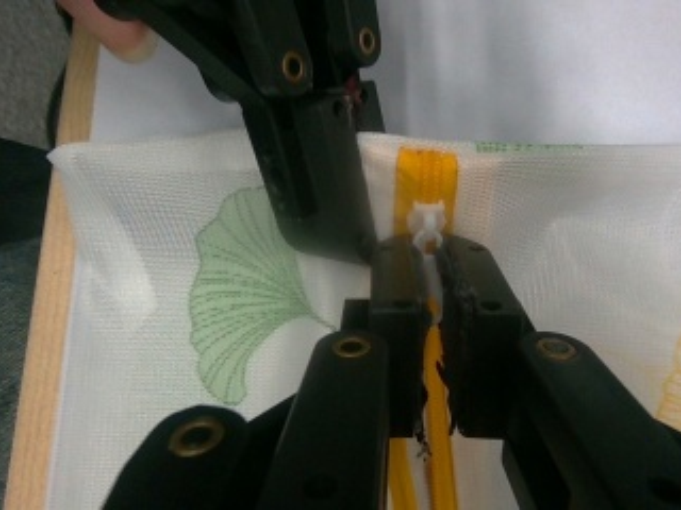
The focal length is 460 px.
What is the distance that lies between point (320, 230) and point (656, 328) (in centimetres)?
10.8

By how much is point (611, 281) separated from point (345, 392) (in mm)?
109

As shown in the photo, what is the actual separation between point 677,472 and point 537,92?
0.138m

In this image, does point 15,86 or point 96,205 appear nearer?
point 96,205

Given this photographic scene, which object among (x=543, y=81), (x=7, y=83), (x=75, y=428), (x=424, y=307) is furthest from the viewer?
(x=7, y=83)

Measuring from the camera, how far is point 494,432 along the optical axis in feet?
0.260

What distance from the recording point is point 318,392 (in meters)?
0.063

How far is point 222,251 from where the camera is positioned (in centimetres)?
13.6

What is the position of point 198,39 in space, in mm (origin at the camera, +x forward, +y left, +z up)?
(86, 25, 39)

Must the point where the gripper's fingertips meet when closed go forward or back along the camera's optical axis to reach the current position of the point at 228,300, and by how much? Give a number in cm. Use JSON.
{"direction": "forward", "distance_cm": 2.5}

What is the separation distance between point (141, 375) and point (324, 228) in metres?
0.068

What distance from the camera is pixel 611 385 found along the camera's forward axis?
6.0 centimetres

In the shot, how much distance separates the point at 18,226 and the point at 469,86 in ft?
0.784

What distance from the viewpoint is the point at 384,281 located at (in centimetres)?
8.4

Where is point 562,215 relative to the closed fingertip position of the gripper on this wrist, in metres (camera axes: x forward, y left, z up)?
(0.022, -0.048, 0.018)

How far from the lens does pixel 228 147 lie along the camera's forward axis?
0.133 meters

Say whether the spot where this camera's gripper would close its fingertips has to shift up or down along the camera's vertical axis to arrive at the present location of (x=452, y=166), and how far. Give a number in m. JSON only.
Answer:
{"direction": "up", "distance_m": 0.026}

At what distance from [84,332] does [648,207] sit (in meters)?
0.172

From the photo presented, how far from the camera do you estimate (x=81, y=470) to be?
0.412 feet

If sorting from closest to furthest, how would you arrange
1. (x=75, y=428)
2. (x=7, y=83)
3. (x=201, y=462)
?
1. (x=201, y=462)
2. (x=75, y=428)
3. (x=7, y=83)

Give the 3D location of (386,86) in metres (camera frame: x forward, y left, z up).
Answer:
(0.152, -0.015, 0.056)

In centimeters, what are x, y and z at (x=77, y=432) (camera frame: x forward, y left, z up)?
(12.8, 6.9, -4.7)

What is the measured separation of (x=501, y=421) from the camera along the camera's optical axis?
78 mm

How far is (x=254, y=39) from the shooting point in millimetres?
85

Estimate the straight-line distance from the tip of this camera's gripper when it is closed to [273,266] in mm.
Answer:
45

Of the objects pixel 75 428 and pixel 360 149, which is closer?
pixel 360 149

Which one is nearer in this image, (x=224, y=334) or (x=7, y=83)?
(x=224, y=334)
